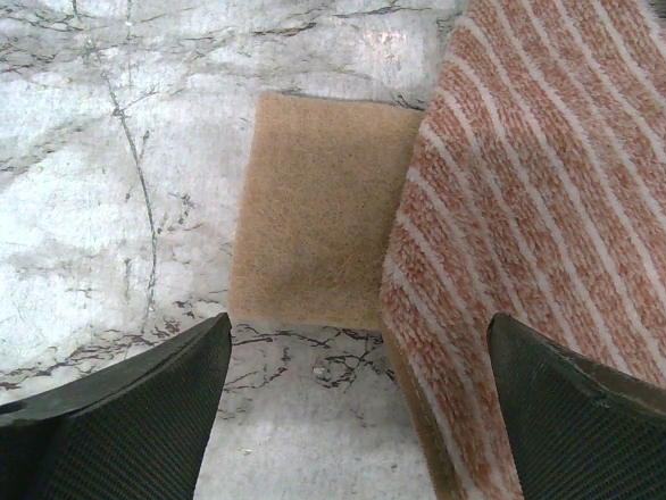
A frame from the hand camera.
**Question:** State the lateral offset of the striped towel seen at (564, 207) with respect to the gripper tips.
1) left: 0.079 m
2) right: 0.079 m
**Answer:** 2) right: 0.079 m

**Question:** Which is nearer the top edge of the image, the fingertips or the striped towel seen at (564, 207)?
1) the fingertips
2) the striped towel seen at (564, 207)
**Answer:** 2) the striped towel seen at (564, 207)

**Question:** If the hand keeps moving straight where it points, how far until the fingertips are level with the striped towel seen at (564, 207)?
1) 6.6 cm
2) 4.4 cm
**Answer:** 2) 4.4 cm

